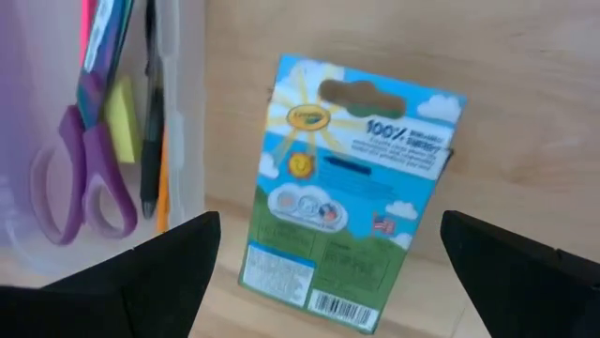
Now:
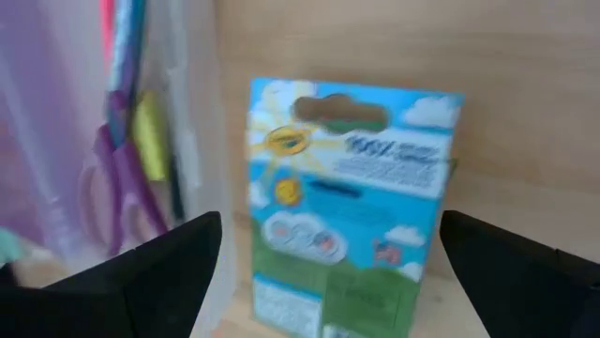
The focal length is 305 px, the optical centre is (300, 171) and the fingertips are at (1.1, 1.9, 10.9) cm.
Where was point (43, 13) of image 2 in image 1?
out of view
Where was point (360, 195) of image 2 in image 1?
[369, 172]
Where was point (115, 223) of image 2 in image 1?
[77, 206]
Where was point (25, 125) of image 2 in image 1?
out of view
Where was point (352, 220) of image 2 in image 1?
[357, 194]
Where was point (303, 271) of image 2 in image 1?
[302, 240]
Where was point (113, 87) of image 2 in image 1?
[90, 68]
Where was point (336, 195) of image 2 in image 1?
[346, 171]
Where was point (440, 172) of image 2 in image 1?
[440, 158]
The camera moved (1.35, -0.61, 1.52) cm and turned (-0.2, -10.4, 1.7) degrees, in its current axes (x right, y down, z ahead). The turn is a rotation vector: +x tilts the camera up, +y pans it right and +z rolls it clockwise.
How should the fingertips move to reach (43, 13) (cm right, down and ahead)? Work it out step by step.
In image 1: out of view, so can't triangulate
Depth by eye: about 17.5 cm
Right of the camera: about -14.9 cm
Down from the camera: about -9.1 cm
Offset = (right, down, depth) - fingertips = (-14.9, -9.1, 17.5) - (1.1, 1.9, 10.9) = (-16.0, -11.0, 6.6) cm
Would closing now pinch that exact spot? no
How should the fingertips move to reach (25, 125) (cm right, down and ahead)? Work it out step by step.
In image 1: out of view, so can't triangulate
Depth by eye: about 17.5 cm
Right of the camera: about -16.0 cm
Down from the camera: about -2.7 cm
Offset = (right, down, depth) - fingertips = (-16.0, -2.7, 17.5) - (1.1, 1.9, 10.9) = (-17.1, -4.6, 6.6) cm
Would closing now pinch that exact spot? no
